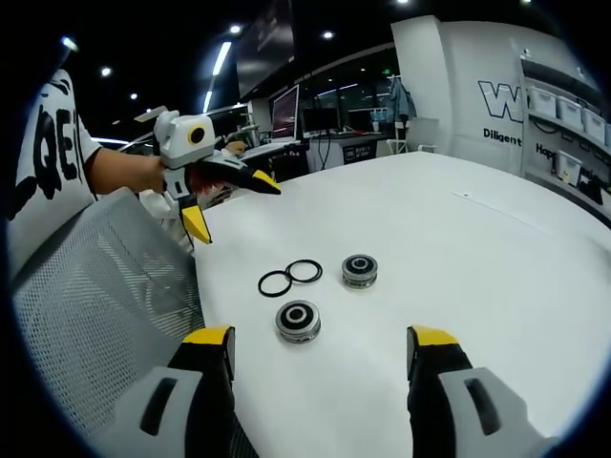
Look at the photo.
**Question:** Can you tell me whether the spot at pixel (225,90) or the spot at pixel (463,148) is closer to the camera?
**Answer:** spot at pixel (463,148)

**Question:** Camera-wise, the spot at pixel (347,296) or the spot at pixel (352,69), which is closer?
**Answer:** spot at pixel (347,296)

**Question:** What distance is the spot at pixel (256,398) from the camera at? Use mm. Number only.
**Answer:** 121

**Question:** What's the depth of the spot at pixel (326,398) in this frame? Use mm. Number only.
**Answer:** 119

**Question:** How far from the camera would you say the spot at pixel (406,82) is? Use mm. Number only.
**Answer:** 1828

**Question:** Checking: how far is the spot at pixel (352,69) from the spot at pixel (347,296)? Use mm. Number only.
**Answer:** 4424

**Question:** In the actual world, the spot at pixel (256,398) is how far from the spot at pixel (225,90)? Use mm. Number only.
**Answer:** 5109

